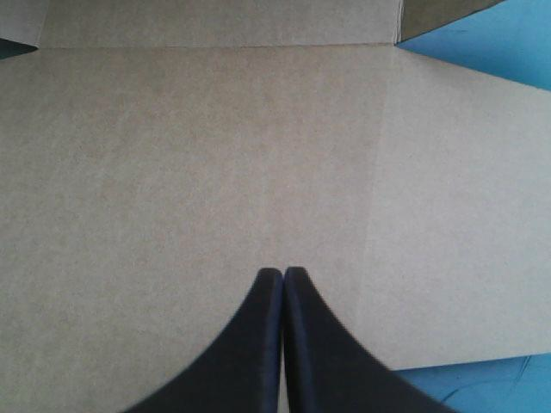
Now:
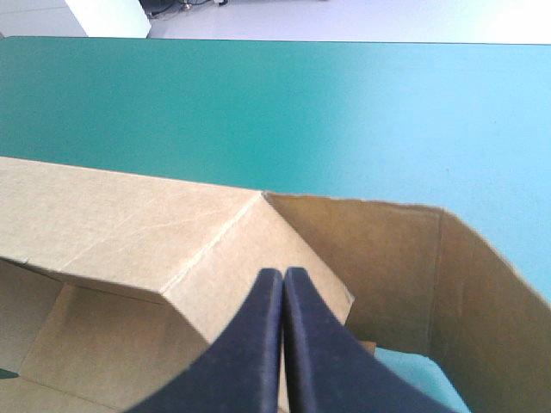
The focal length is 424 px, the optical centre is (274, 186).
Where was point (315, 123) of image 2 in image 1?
out of view
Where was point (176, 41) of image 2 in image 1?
out of view
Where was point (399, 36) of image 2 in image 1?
out of view
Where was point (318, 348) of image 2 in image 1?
on the gripper
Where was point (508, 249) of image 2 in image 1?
out of view
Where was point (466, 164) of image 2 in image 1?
out of view
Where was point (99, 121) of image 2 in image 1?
out of view
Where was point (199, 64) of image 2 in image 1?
out of view
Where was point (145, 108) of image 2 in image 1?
out of view
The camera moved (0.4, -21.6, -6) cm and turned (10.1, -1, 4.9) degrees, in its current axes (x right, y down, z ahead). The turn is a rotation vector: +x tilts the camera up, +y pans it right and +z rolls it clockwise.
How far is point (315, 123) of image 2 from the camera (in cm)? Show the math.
Match in image 1: out of view, so can't triangulate
Depth by eye ≈ 53.7 cm
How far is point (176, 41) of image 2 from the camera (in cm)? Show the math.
Match in image 1: out of view, so can't triangulate
Depth by eye ≈ 68.6 cm
